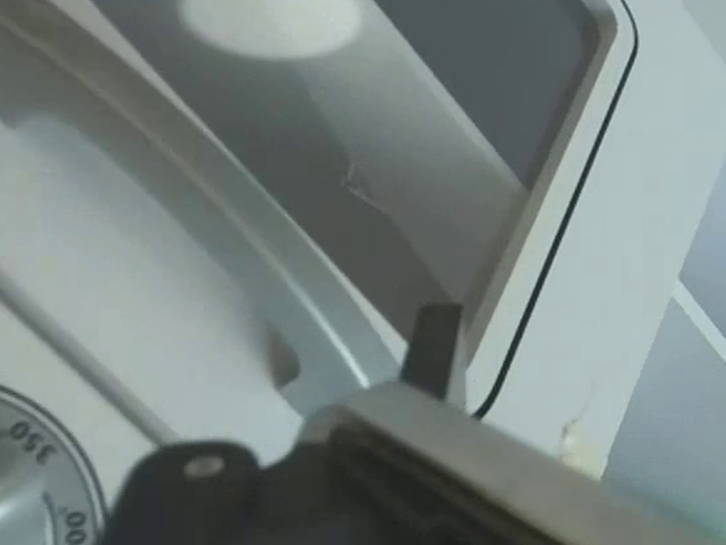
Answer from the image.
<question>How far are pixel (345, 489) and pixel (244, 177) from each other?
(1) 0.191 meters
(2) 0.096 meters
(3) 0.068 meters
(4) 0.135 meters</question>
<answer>2</answer>
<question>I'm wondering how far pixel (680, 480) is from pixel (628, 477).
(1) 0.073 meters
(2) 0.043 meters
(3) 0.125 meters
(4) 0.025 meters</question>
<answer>4</answer>
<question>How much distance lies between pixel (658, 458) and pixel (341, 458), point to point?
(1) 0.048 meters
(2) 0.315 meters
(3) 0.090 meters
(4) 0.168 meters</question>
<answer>2</answer>
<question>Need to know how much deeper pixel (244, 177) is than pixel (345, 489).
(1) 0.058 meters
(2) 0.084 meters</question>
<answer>2</answer>
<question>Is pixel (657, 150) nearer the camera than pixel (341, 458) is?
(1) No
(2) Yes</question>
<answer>1</answer>
